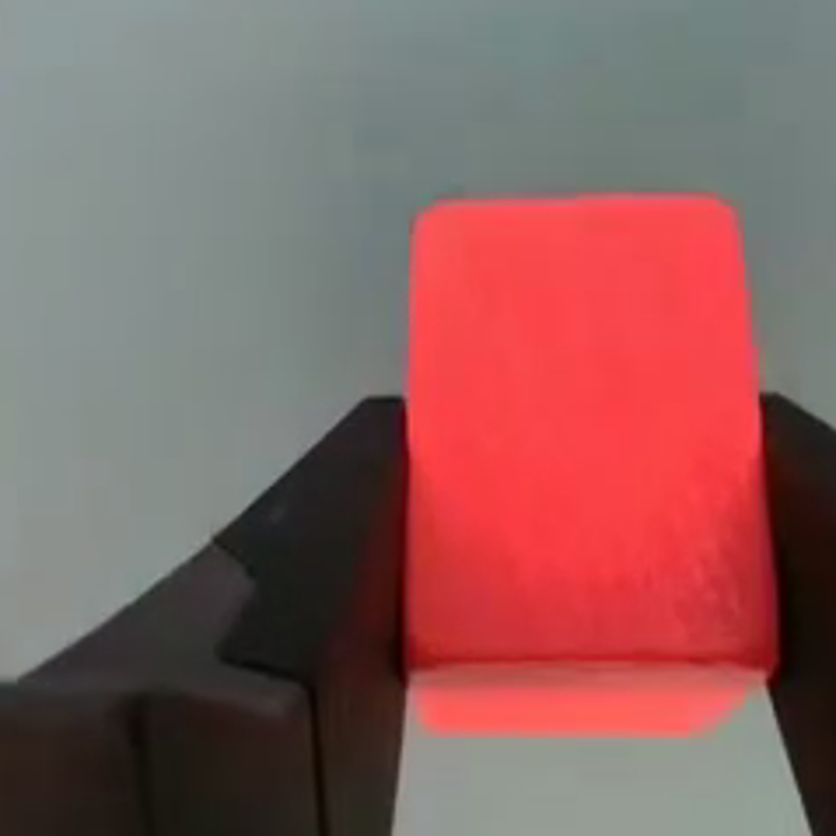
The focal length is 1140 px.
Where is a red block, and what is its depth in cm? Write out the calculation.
Pixel: (578, 442)
Edges: (411, 466), (760, 466)
Size in pixels = 760 - 411 = 349 px
Actual size ~ 2.9 cm
Depth = focal length * actual size / size in pixels = 1140 * 2.9 / 349 = 9.5 cm
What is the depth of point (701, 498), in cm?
9.3
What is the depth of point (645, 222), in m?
0.102
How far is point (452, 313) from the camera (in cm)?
9.9
